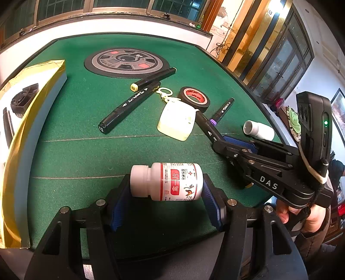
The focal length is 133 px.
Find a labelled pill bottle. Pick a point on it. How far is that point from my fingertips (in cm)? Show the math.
Where the fingertips would meet: pixel (165, 176), depth ≈ 13.1 cm
Labelled pill bottle: pixel (167, 182), depth ≈ 9.7 cm
Forward = object depth - fingertip depth = 9.7 - 13.1 = -3.4 cm
Right of the fingertips ≈ 0.1 cm
Down from the fingertips ≈ -0.4 cm
Total distance = √(forward² + right² + down²) = √((-3.4)² + 0.1² + (-0.4)²) = 3.4 cm
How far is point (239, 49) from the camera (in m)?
1.123
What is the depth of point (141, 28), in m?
0.897
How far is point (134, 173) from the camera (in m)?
0.100
